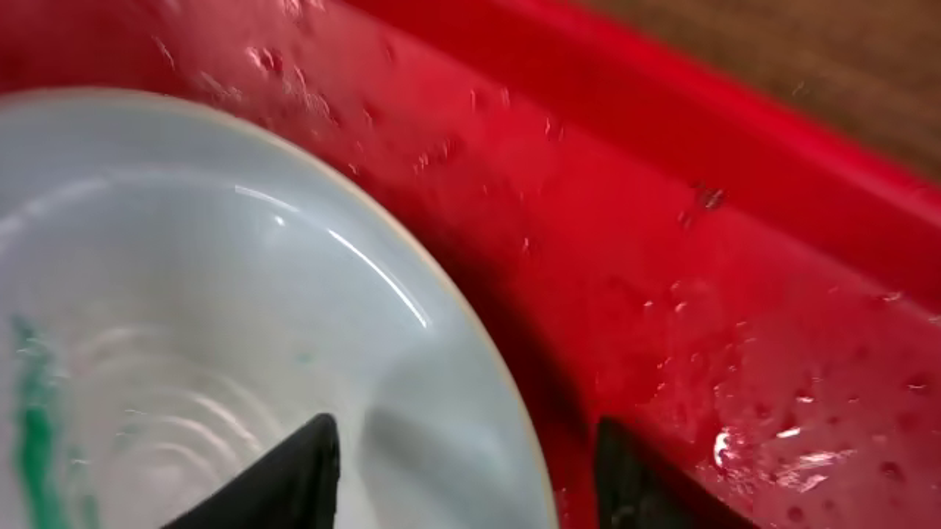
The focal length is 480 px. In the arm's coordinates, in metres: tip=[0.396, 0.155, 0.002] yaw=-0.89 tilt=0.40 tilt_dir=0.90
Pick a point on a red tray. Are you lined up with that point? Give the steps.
Red tray: at (687, 252)
Where the gripper would land: (466, 433)
Gap right in the image ~ 0.045 m
Gap up in the image ~ 0.037 m
Image right, in the arm's axes = (cos(yaw), sin(yaw)) = (cos(-0.89), sin(-0.89)) = (0.629, -0.777)
Image up, in the arm's axes = (-sin(yaw), cos(yaw)) = (0.777, 0.629)
Move = gap right * image right + gap up * image up = 0.045 * (0.629, -0.777) + 0.037 * (0.777, 0.629) = (0.057, -0.012) m
Target = tip + move = (0.396, 0.155) + (0.057, -0.012) = (0.453, 0.143) m
Length of the move = sqrt(0.057**2 + (-0.012)**2) = 0.058 m
Lined up (within 0.02 m)? 0.058 >= 0.02, so no
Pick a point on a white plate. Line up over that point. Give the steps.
White plate: at (237, 303)
Where the gripper would land: (466, 433)
Gap right in the image ~ -0.050 m
Gap up in the image ~ 0.026 m
Image right, in the arm's axes = (cos(yaw), sin(yaw)) = (cos(-0.89), sin(-0.89)) = (0.629, -0.777)
Image up, in the arm's axes = (-sin(yaw), cos(yaw)) = (0.777, 0.629)
Move = gap right * image right + gap up * image up = -0.050 * (0.629, -0.777) + 0.026 * (0.777, 0.629) = (-0.011, 0.055) m
Target = tip + move = (0.396, 0.155) + (-0.011, 0.055) = (0.385, 0.210) m
Length of the move = sqrt((-0.011)**2 + 0.055**2) = 0.056 m
Lined up already (within 0.02 m)? 0.056 >= 0.02, so no
